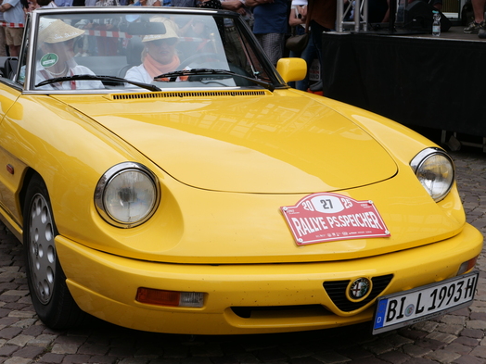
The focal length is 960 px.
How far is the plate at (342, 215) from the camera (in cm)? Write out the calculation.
Endpoints: (286, 221), (378, 212)
Actual size ≈ 31.3 cm
Size in pixels = √((378 − 286)² + (221 − 212)²) = 92 px
Distance from the camera = focal length × actual size ÷ size in pixels = 960 × 31.3 ÷ 92 = 326.6 cm
